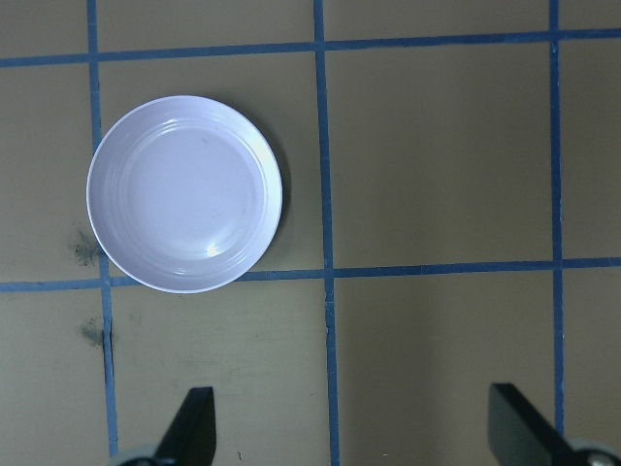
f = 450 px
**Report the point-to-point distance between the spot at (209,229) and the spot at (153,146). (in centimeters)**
~10.5cm

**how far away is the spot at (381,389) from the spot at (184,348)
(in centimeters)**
~21.5cm

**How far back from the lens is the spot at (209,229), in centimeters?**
~47.5cm

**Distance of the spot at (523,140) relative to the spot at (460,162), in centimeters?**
~6.9cm

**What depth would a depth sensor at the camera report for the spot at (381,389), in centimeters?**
~47.8cm

